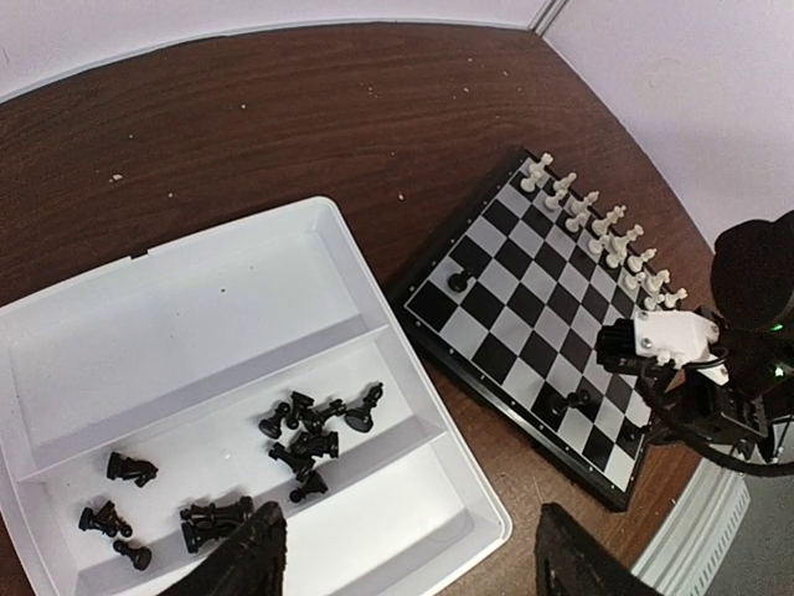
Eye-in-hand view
(1) how far is the white tray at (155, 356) off the gripper centerline, left or right? Reply in plain English.
Solution: 7 inches to the left, more or less.
(2) How much lateral travel brings the tool tip in line with the black pawn at (268, 425)? Reply in plain English.
Solution: About 3 inches to the left.
(3) Estimate the straight-line distance from the gripper tips to the board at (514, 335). Reply in plain English.
Solution: 10 inches, roughly.
(4) Measured only along the gripper's pointing direction, how far away from the fingertips is the black pawn at (268, 425)? Reply in plain English.
Solution: Something like 5 inches.
